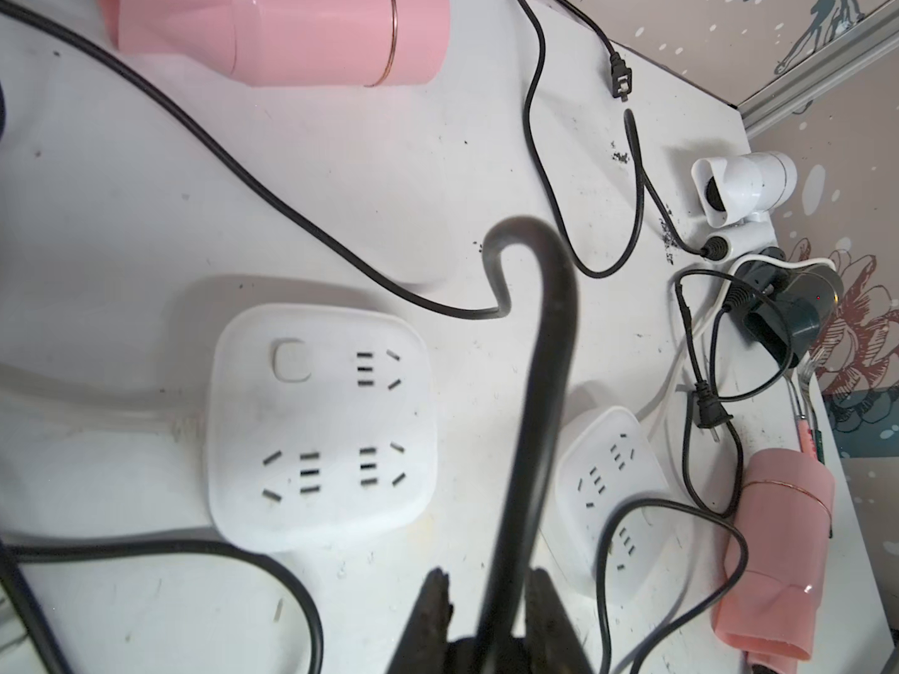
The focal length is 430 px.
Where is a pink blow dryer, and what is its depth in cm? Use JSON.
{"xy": [275, 33], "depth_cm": 19.9}
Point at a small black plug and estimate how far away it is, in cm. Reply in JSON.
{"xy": [619, 72], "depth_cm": 42.4}
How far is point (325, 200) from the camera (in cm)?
24.0
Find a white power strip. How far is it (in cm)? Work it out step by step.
Pixel: (321, 426)
Edge pixels: (206, 428), (435, 428)
Size in the image = 435 - 206 = 229 px
Physical size ≈ 9.6 cm
Distance from the camera = focal length · physical size / size in the image = 430 · 9.6 / 229 = 18.0 cm
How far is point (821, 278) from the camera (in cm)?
49.0
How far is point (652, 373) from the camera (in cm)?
37.3
